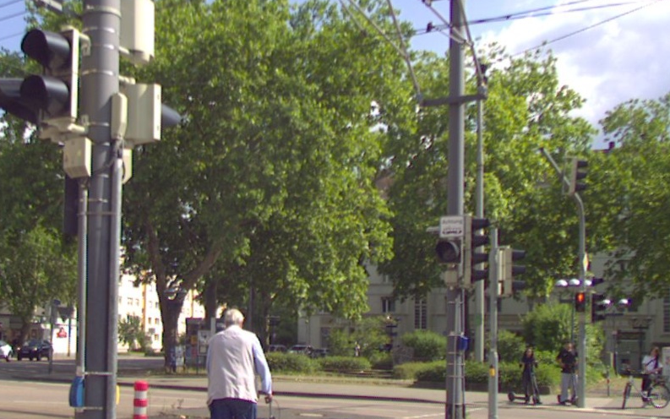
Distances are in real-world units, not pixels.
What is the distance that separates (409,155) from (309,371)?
29095 millimetres

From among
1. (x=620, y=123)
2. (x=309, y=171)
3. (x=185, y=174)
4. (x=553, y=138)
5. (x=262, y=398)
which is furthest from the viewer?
(x=553, y=138)

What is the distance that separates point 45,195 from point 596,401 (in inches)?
868

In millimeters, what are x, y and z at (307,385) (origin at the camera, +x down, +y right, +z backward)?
(6505, -1036, -31868)

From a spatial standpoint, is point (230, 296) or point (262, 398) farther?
point (230, 296)

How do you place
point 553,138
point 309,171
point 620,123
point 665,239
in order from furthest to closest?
point 553,138 > point 620,123 > point 665,239 > point 309,171

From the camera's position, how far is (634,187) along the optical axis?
2240 inches

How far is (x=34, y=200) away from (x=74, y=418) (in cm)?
2049

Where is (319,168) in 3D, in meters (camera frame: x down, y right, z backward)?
(-1.63, -0.73, -35.77)

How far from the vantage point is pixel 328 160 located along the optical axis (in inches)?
1310

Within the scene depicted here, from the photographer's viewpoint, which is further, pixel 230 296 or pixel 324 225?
pixel 230 296

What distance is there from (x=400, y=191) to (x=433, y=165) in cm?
422

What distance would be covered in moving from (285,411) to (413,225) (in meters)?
40.5

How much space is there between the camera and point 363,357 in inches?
1998

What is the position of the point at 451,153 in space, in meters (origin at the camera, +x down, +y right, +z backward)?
(-3.47, 7.36, -57.98)

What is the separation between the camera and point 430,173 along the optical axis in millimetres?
62474

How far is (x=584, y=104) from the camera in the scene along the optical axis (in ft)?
222

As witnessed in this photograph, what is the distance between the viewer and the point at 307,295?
37.3 m

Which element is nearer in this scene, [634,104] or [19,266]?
[634,104]

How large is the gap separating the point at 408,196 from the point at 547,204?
9.95 m

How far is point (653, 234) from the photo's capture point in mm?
54567

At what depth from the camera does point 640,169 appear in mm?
58252

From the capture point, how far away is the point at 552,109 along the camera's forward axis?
66.7 metres
